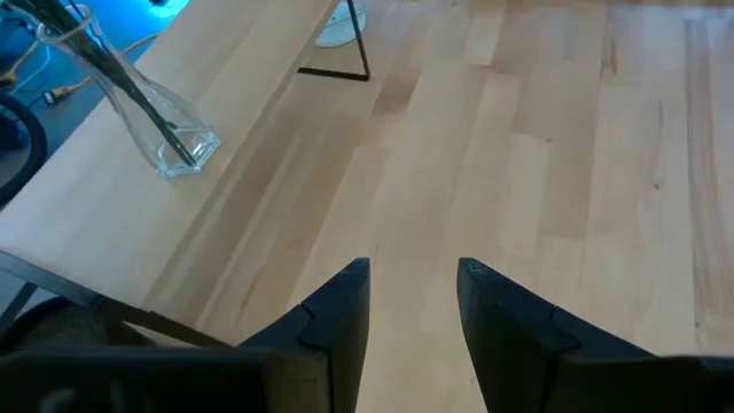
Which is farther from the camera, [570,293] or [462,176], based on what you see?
[462,176]

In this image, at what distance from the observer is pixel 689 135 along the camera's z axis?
0.421m

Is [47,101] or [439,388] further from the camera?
[47,101]

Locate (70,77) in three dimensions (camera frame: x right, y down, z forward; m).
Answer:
(-1.886, -0.837, 2.311)

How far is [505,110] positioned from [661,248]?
0.771 ft

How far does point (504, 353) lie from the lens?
0.074 m

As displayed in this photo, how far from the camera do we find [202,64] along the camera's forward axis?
0.396 meters

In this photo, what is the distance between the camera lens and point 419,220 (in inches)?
16.86

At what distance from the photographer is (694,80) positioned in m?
0.457

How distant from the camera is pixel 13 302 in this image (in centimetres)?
156.1

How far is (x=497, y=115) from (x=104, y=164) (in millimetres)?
445

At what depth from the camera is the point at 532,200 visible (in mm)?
416

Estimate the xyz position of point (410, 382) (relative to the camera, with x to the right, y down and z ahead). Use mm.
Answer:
(37, 162, 347)

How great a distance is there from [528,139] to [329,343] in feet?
1.501

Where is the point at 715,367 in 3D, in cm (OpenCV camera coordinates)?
(3.2, 1.4, 3.4)

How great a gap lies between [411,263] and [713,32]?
0.513 m

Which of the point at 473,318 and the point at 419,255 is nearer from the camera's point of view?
the point at 473,318

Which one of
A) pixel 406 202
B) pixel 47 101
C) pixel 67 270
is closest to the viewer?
pixel 67 270

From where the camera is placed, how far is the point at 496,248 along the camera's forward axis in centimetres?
39.6

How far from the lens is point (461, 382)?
340 millimetres

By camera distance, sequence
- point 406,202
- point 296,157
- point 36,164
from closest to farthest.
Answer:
point 406,202, point 296,157, point 36,164

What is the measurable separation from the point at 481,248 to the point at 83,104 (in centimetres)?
262.5
